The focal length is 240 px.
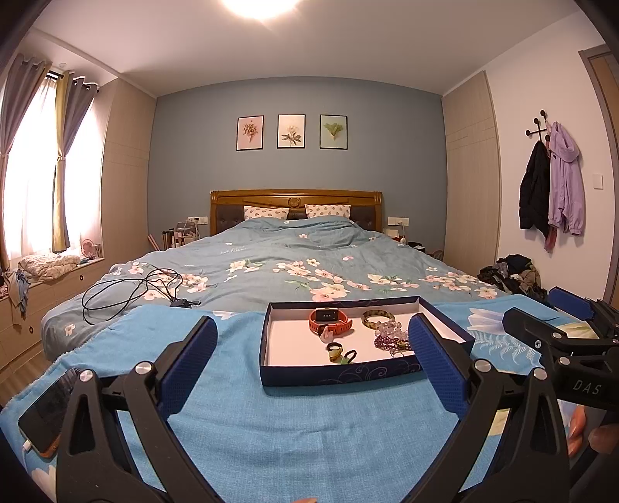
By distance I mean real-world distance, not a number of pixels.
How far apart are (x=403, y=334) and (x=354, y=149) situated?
2361 millimetres

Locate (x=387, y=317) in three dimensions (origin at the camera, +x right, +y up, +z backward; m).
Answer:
(0.141, -0.127, -0.421)

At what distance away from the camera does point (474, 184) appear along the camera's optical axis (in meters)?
1.922

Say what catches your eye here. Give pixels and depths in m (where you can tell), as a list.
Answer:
- gold bangle (378, 317)
- orange watch (333, 326): 0.357 m
- dark blue tray (332, 375): 0.246 m
- phone (48, 410)
- black cable (131, 290)

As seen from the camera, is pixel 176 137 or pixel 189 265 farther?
pixel 176 137

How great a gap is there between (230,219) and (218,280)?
5.373ft

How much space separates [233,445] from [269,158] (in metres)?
2.510

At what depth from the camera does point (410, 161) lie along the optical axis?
2.384 metres

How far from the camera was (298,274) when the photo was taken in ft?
2.653

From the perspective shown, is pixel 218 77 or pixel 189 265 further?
pixel 218 77

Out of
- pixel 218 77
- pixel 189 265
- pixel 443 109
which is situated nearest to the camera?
pixel 189 265

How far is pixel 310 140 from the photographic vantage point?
2.331 meters

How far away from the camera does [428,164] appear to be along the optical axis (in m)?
2.391

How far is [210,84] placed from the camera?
7.074 ft

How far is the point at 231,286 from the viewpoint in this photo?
2.295ft

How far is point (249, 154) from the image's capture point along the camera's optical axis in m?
2.345

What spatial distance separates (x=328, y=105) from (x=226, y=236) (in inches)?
70.06

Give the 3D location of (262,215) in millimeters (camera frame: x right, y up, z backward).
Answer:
(-479, 322, -2227)
